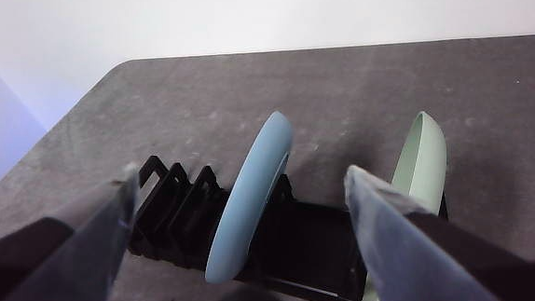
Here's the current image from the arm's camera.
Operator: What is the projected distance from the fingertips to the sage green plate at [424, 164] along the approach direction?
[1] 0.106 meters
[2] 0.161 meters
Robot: 2
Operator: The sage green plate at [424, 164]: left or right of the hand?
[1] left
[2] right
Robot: 2
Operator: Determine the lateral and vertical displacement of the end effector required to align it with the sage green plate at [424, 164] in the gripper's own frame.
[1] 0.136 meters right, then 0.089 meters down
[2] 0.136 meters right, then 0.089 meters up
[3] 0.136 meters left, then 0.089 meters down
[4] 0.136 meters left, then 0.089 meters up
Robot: 1
